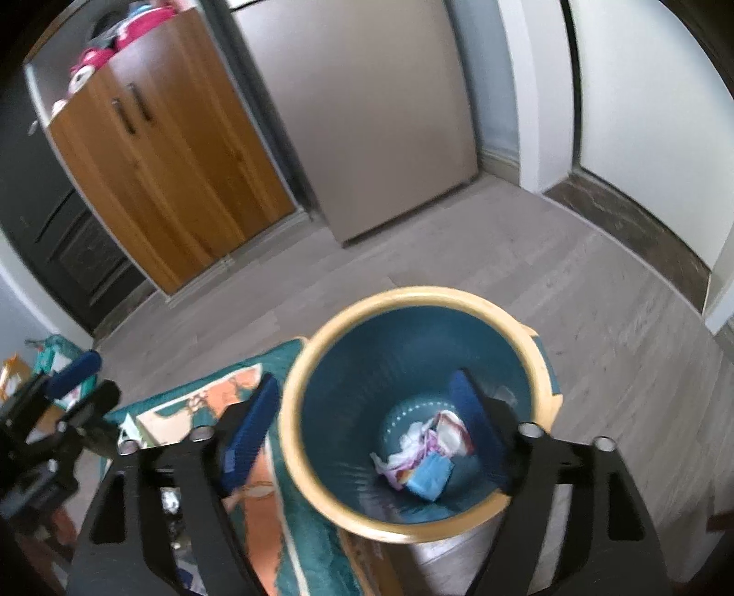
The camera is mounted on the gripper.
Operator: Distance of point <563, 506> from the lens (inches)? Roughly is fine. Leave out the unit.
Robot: 11
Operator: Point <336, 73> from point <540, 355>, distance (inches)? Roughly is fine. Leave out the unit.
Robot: 27
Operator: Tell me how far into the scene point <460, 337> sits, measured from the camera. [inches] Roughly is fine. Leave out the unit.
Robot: 13
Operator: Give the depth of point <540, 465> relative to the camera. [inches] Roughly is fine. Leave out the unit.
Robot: 2
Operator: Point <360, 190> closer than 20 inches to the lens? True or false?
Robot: False
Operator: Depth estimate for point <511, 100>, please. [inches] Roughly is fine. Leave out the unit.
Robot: 24
